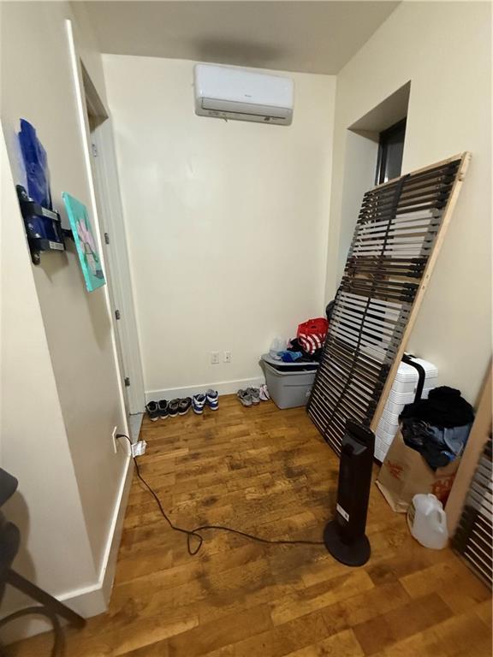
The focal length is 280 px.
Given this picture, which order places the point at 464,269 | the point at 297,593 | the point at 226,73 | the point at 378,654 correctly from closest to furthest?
the point at 378,654 → the point at 297,593 → the point at 464,269 → the point at 226,73

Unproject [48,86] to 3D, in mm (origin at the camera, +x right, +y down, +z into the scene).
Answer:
(-714, -871, 992)

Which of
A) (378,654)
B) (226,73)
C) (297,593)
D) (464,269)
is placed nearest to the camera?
(378,654)

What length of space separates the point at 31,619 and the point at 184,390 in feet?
5.35

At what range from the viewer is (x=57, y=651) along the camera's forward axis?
96cm

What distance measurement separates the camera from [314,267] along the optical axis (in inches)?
101

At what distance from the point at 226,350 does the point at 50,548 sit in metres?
1.78

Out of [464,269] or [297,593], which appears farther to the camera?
[464,269]

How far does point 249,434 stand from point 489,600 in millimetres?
1399

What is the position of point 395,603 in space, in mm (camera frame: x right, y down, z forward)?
(589, 1086, 1087)

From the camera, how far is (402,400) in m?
1.57

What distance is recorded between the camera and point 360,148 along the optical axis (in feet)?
7.34

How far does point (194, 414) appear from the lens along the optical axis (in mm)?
2373

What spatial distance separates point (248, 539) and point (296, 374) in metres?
1.25

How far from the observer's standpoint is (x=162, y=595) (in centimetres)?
112

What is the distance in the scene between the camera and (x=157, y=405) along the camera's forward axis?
2381mm

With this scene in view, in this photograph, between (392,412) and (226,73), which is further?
(226,73)

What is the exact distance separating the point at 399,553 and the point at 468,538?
30cm

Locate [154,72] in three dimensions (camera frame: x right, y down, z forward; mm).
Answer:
(-651, -1813, 1948)

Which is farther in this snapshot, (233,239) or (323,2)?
(233,239)

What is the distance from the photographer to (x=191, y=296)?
7.79 feet

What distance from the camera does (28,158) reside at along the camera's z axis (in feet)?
2.57

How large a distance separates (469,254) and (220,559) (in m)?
1.87
